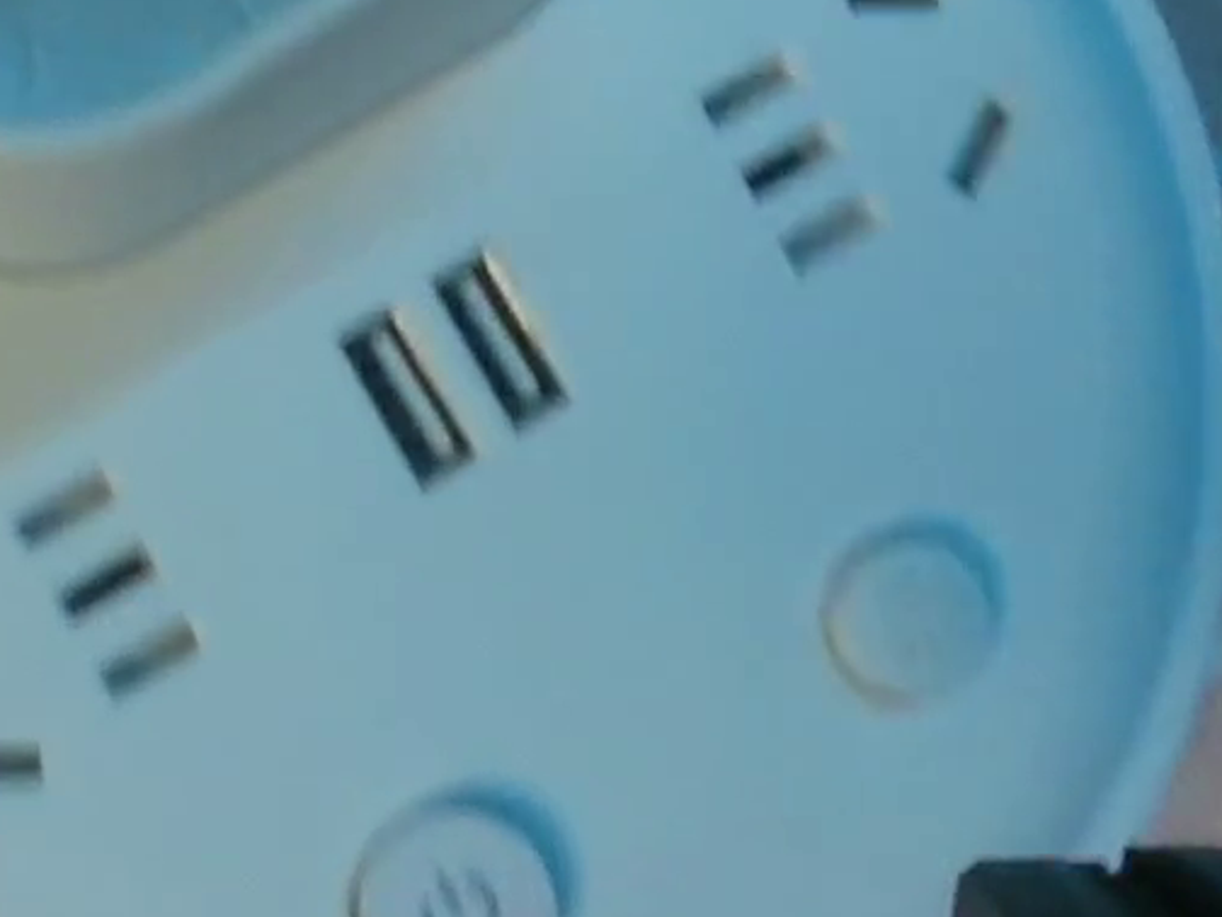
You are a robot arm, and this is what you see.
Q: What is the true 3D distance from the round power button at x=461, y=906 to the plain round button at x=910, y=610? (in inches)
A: 1.7 in
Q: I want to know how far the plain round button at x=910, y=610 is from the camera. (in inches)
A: 6.7 in
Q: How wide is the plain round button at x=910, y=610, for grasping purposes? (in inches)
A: 0.6 in
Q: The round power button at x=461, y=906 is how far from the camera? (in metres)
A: 0.163 m
